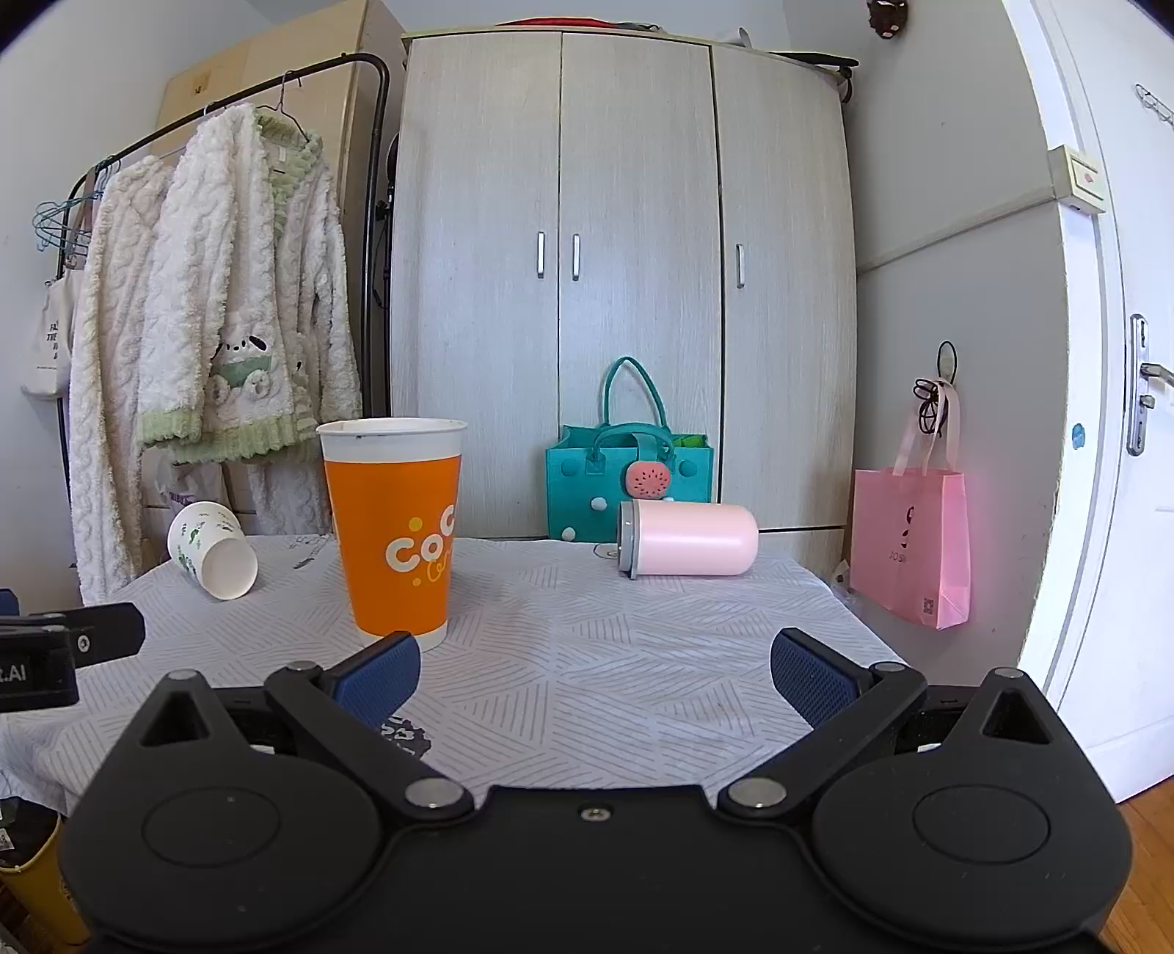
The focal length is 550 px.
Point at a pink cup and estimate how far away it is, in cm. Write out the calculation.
Position in the image: (688, 537)
Edges: (618, 539), (759, 539)
Size in pixels = 759 - 618 = 141 px
Real size ≈ 11.6 cm
Depth = focal length × real size / size in pixels = 550 × 11.6 / 141 = 45.2 cm
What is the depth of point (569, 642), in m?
0.33
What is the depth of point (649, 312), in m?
1.08
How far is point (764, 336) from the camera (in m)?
1.11
